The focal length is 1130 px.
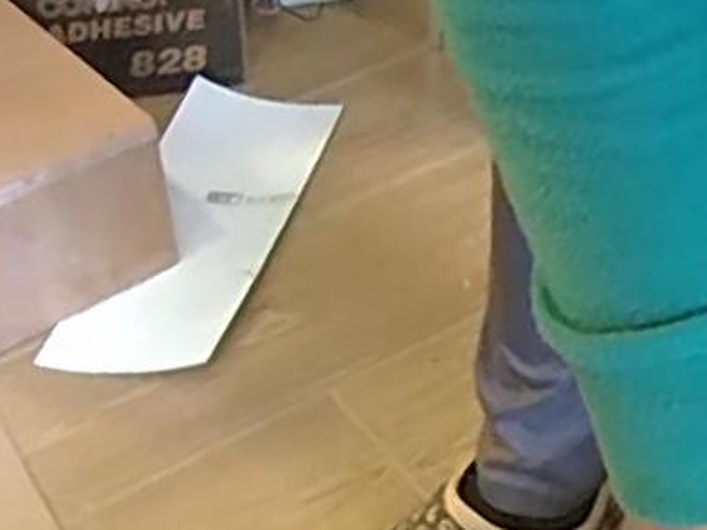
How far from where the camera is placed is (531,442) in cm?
72.9

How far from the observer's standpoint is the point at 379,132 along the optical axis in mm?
1215

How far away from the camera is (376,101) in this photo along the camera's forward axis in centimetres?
125.3

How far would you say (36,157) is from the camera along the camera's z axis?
0.941 m

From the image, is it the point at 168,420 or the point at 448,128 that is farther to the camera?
the point at 448,128

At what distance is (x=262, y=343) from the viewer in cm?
99.7

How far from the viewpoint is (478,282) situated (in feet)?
3.428

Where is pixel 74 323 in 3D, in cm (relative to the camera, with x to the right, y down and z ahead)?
(-25.7, 5.4, 102.3)

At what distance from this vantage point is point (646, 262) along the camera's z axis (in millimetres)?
294

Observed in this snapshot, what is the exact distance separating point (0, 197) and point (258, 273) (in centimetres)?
24.6

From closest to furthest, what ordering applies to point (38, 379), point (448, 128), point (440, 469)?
point (440, 469), point (38, 379), point (448, 128)

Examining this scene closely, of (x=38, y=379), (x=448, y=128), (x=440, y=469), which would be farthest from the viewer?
(x=448, y=128)

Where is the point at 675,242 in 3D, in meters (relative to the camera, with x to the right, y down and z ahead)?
(0.079, -0.006, 0.291)

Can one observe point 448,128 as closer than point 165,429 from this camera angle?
No

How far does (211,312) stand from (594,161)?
2.385 feet

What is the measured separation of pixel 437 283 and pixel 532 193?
74.6 centimetres

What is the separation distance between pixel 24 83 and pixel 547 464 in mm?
597

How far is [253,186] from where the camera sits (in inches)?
45.24

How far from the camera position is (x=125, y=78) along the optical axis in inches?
49.73

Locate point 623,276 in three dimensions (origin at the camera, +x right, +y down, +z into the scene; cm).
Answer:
(6.8, 0.3, 29.9)

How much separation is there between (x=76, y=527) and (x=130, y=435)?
0.095 metres

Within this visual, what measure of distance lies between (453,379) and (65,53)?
478mm
